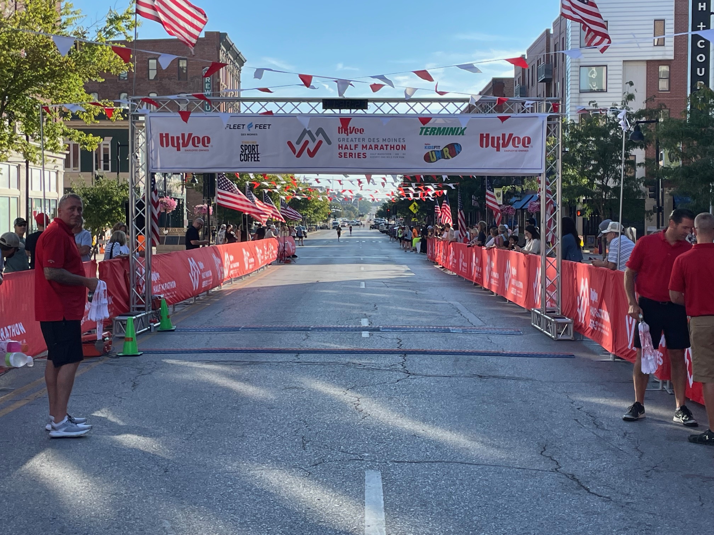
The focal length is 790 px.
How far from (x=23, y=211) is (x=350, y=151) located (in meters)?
28.1

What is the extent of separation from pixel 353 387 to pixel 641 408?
2.92 meters

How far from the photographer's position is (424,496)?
501 cm

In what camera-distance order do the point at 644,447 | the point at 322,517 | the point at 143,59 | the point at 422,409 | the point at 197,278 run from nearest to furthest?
the point at 322,517 < the point at 644,447 < the point at 422,409 < the point at 197,278 < the point at 143,59

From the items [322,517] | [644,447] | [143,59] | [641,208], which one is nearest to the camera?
[322,517]

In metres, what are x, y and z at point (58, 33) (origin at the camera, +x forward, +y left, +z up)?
(22.17, 8.39, 6.58)

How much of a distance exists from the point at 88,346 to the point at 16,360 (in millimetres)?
4293

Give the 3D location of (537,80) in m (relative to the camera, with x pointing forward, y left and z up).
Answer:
(63.91, -14.63, 15.15)

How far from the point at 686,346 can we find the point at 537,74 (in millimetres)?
61197

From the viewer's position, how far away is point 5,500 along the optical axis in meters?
4.88

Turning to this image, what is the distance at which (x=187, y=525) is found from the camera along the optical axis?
4480mm

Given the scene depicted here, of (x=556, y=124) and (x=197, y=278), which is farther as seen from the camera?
(x=197, y=278)

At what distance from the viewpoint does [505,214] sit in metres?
56.0

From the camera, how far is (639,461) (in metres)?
5.87

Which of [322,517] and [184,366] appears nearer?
[322,517]

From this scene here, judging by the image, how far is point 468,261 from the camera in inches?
988

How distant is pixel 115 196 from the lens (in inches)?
1708

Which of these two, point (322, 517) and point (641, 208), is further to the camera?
point (641, 208)

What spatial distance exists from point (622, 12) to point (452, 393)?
51922 mm

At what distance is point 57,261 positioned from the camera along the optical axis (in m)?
6.38

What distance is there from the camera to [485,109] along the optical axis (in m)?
14.6

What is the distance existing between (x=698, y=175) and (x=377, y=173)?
17.8m

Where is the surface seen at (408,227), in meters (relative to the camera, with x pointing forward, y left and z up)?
(58.66, -3.85, 2.99)
